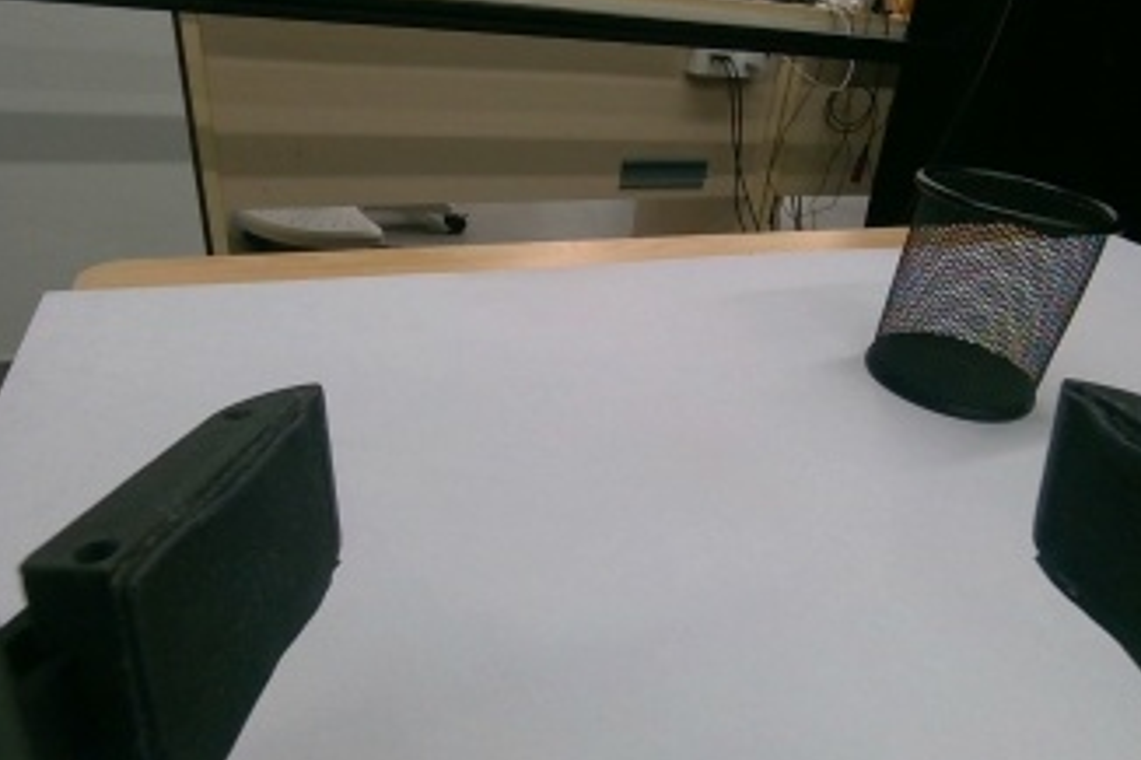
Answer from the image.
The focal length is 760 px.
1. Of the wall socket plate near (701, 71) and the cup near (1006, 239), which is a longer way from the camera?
The wall socket plate.
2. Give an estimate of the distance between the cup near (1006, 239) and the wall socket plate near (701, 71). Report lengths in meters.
My estimate is 1.362 meters.
